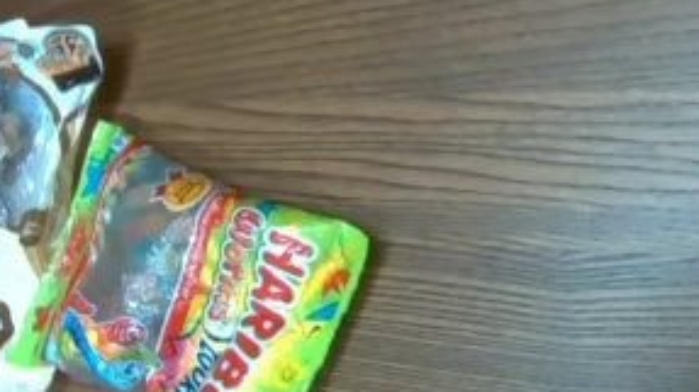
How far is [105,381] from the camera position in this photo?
434 mm

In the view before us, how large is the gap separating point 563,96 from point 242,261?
0.580 ft

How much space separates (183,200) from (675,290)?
9.60 inches

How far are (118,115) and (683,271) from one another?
32.6 centimetres

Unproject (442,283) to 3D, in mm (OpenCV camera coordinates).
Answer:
(45, 42, 379)

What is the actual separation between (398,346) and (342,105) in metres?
0.125

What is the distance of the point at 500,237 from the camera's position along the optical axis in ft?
1.205

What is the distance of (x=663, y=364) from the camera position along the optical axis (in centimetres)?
33.0

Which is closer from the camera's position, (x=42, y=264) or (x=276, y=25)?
(x=276, y=25)

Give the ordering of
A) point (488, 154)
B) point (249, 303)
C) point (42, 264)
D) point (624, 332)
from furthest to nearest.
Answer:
point (42, 264) > point (249, 303) > point (488, 154) > point (624, 332)

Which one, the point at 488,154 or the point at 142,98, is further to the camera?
the point at 142,98

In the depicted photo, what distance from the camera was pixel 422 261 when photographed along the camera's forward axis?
0.385m

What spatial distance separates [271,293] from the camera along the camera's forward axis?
0.399 metres

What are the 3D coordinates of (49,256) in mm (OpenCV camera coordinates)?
(-165, 33, 468)

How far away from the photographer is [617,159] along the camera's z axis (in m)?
0.344

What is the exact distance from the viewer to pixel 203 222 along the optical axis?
16.14 inches

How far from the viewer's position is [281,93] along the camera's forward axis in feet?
1.407

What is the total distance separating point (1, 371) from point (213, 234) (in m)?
0.169

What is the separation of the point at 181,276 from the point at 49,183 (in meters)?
0.107

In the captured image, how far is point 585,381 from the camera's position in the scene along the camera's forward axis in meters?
0.345

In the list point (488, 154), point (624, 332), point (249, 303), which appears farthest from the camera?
point (249, 303)

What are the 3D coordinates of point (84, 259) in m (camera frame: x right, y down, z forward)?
(-0.138, 0.033, 0.441)

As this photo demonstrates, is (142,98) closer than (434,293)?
No
